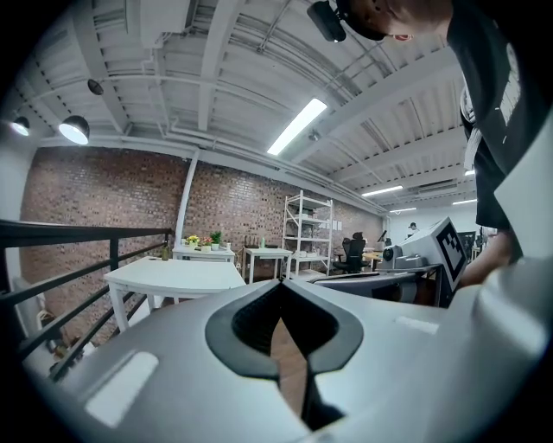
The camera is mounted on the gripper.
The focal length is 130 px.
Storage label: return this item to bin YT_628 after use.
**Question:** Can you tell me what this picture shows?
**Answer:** It is a fisheye view past a gripper into a bright workshop-like room with a brick wall, white tables, shelving and a person leaning in at the right.

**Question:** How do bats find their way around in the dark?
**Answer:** Many bats use echolocation, making high-pitched calls and listening for the echoes.

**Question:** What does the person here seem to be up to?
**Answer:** They seem to be handling or setting up a hand-held gripper device, though the exact task isn't clear.

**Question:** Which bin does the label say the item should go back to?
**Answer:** Bin YT_628

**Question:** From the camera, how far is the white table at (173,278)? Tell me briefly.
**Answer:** 0.60m, roughly.

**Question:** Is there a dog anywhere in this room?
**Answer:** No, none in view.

